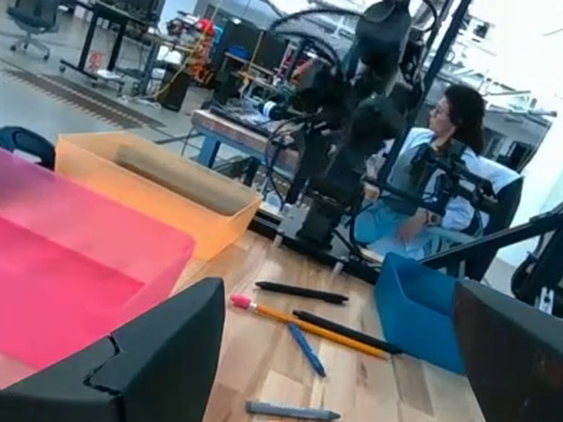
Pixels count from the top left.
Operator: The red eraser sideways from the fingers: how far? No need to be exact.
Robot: 8 cm to the left.
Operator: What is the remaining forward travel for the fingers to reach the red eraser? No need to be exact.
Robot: ~37 cm.
